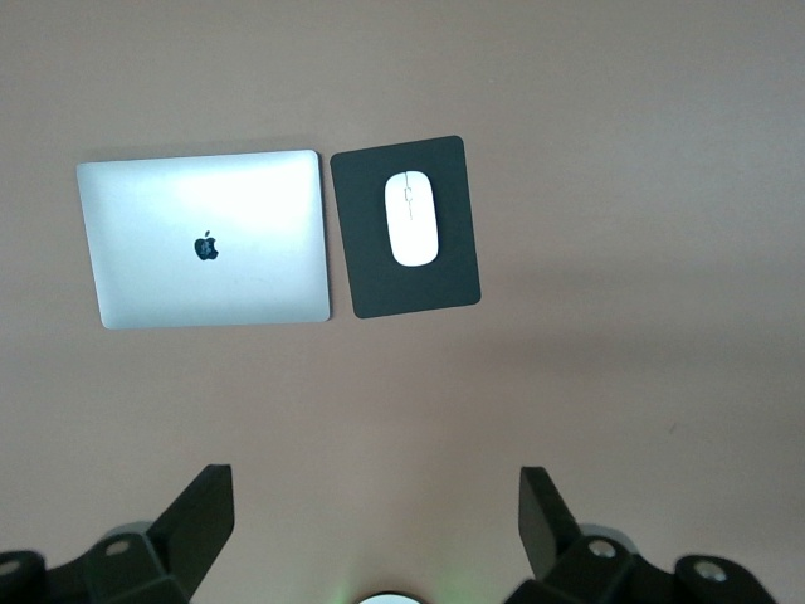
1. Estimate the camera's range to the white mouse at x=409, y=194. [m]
roughly 0.588 m
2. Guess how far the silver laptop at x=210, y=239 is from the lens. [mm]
roughly 610 mm
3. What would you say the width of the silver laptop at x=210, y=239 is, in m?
roughly 0.210 m
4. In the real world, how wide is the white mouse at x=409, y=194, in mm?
roughly 56 mm
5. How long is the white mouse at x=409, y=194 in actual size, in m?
roughly 0.112 m
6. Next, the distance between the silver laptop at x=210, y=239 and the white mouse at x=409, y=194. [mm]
roughly 256 mm
